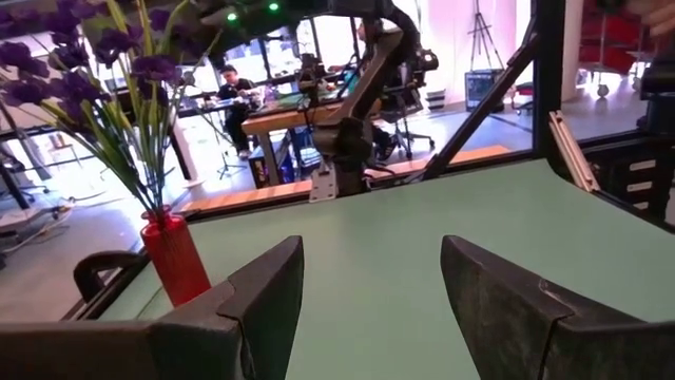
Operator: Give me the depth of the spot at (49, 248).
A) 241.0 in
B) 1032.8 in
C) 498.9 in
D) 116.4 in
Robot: D
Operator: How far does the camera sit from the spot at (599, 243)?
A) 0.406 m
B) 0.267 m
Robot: A
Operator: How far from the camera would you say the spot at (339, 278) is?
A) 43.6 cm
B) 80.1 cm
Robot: A
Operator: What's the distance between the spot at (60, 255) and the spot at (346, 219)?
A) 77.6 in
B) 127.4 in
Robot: B
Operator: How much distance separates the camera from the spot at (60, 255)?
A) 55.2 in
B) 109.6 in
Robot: B
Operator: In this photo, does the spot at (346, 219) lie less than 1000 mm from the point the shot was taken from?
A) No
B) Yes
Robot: B
